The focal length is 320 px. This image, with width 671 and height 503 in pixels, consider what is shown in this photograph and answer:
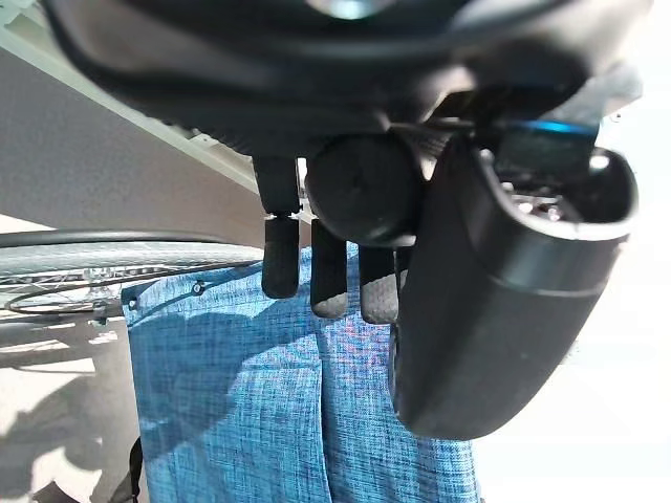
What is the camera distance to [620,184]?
5.3 centimetres

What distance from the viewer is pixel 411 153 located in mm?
69

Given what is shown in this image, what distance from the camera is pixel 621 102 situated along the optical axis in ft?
0.17

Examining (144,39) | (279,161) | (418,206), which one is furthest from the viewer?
(279,161)

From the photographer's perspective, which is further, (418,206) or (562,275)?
(418,206)

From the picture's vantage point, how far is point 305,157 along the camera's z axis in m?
0.08

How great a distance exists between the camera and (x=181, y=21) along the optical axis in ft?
0.14

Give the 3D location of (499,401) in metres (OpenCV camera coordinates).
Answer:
(0.032, 0.029, 0.068)

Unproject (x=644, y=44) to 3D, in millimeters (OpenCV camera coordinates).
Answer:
(46, -34, 49)

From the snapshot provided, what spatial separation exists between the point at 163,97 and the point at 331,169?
3.4 centimetres

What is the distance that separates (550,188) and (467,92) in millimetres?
22

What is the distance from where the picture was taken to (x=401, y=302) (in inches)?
3.14

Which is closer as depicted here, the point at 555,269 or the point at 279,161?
the point at 555,269

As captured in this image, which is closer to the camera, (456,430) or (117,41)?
(117,41)

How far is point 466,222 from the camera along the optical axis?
0.172 ft

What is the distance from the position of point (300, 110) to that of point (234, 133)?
17 millimetres

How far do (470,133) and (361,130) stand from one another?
21 millimetres

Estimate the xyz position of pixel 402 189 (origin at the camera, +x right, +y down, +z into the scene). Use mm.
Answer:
(11, -17, 70)

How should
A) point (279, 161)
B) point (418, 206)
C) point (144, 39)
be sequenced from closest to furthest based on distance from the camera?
point (144, 39) → point (418, 206) → point (279, 161)

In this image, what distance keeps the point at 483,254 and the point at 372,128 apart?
0.03 meters

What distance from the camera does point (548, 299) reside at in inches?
1.98

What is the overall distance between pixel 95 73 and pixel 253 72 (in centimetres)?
2.5

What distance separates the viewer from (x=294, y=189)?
12.7cm
